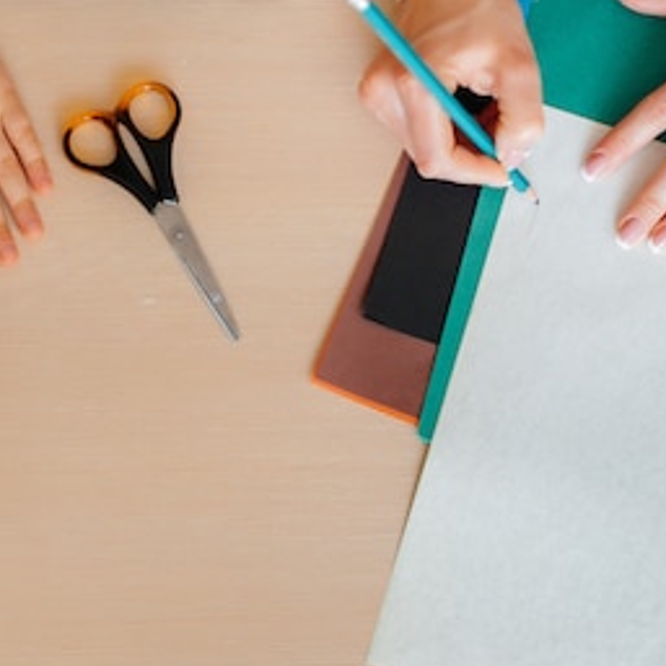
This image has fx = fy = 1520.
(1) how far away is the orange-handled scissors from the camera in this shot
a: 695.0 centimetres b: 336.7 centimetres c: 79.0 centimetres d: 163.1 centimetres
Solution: c
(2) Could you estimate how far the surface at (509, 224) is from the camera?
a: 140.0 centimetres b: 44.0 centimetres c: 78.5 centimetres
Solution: c
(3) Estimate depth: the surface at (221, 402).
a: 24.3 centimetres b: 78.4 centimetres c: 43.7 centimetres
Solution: b
